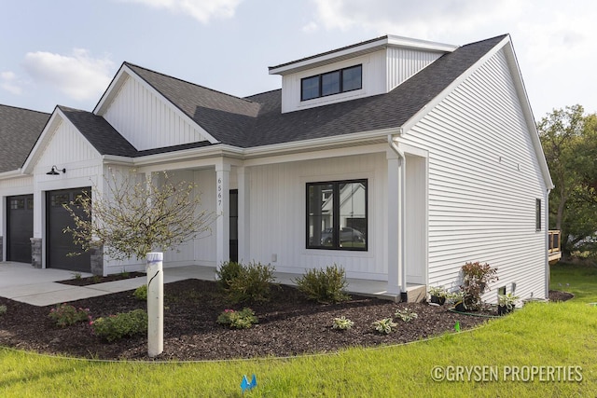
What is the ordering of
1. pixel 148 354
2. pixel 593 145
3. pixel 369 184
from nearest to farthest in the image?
pixel 148 354 < pixel 369 184 < pixel 593 145

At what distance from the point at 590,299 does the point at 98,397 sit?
57.2 feet

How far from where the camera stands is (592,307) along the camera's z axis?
7.71m

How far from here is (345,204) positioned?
9.72 metres

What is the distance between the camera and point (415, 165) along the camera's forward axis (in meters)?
8.89

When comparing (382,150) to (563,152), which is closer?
(382,150)

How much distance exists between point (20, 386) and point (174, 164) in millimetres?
6798

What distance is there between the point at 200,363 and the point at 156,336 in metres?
0.68

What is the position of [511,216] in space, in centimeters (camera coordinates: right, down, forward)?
(631, 52, 1278)

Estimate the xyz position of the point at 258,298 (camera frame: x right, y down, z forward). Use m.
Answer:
(-0.69, 1.74, 7.51)

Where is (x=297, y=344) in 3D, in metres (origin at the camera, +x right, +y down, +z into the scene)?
(-0.02, 1.73, 5.13)

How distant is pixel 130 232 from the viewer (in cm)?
645

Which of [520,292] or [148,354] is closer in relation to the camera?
[148,354]

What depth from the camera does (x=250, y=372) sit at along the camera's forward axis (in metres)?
4.13

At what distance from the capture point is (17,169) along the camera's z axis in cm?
1487

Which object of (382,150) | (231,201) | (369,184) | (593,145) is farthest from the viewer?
(593,145)

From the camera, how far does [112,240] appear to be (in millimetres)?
6410

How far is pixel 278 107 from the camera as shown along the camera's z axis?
41.9 ft

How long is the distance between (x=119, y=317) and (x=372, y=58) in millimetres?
8035

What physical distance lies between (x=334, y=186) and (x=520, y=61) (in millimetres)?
7716

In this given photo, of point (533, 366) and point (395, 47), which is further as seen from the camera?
point (395, 47)

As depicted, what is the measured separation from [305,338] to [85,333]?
2902 millimetres

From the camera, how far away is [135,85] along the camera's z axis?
38.4 ft
